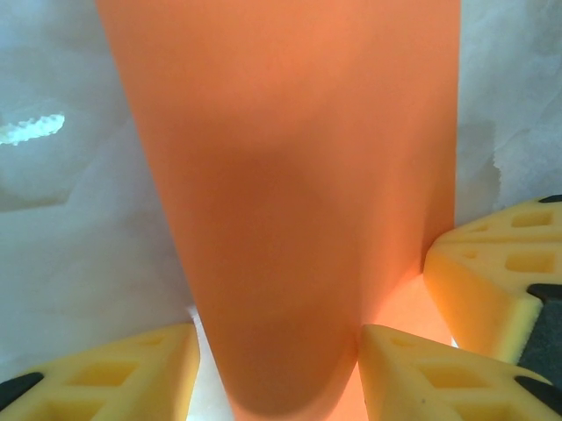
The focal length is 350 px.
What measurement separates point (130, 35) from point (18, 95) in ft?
0.075

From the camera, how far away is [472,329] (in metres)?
0.090

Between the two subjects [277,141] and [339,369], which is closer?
[277,141]

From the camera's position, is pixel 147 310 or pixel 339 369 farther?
pixel 339 369

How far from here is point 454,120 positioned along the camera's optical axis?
100 millimetres

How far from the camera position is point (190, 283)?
87mm

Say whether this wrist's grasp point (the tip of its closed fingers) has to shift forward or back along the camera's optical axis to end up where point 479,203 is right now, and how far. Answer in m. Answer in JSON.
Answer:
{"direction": "forward", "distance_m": 0.022}

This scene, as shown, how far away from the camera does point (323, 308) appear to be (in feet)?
0.335

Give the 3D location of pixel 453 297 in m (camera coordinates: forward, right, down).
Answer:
(0.098, 0.051, 0.024)

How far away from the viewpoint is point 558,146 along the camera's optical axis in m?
0.120

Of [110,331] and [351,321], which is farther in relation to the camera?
[351,321]

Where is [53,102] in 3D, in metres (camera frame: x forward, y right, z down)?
(0.065, -0.042, -0.021)

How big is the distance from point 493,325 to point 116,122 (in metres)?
0.095

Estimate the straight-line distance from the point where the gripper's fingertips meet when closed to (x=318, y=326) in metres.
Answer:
0.016

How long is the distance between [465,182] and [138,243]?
0.099 m

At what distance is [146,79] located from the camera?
0.068m

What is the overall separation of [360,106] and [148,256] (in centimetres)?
6.3

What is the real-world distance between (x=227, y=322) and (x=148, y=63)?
0.217 ft

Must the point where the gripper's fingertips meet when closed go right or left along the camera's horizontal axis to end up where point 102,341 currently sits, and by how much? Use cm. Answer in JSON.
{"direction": "left", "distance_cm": 4.4}

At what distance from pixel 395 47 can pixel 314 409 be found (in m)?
0.113

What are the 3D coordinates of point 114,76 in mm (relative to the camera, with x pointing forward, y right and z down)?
(67, -31, -27)

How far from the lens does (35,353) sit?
80mm

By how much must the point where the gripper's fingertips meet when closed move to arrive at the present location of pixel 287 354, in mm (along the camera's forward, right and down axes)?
(10, 3, 8)

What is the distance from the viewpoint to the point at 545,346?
0.230 ft

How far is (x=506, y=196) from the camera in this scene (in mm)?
119
